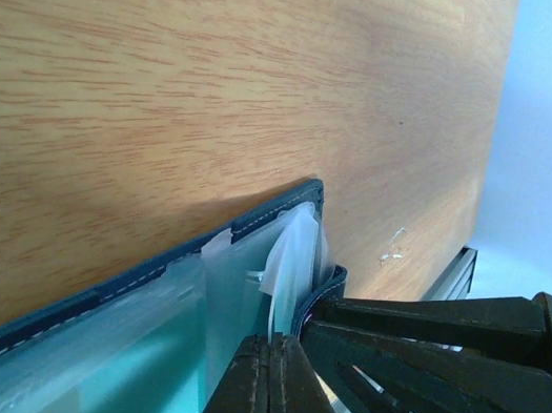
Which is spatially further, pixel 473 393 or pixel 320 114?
pixel 320 114

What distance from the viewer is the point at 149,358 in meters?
0.097

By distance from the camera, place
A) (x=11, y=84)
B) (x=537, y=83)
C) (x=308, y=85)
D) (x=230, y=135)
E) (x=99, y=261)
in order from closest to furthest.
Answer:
1. (x=11, y=84)
2. (x=99, y=261)
3. (x=230, y=135)
4. (x=308, y=85)
5. (x=537, y=83)

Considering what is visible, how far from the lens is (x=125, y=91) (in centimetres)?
8.5

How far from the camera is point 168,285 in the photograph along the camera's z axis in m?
0.100

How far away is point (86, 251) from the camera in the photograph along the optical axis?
0.084 meters

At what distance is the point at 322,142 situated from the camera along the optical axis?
0.160m

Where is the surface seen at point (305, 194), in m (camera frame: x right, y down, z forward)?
(0.011, -0.004, 0.152)

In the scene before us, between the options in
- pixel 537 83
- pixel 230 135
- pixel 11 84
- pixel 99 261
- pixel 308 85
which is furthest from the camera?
pixel 537 83

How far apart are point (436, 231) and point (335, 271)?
0.726 ft

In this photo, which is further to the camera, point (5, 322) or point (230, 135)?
point (230, 135)

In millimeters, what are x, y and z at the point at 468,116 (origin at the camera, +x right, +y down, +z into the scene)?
(179, -84, 387)

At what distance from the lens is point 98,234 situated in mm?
86

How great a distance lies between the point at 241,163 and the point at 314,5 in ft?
0.200

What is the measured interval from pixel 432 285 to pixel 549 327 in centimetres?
27.7

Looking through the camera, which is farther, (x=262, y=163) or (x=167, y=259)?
(x=262, y=163)

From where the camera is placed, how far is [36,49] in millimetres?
69

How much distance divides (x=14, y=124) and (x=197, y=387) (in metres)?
0.083

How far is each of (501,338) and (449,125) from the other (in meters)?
0.226

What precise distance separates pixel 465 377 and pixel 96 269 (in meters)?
0.107

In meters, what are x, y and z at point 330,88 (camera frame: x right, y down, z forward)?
(0.021, -0.045, 0.158)

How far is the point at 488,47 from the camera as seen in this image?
1.328ft

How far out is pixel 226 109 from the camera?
112 mm
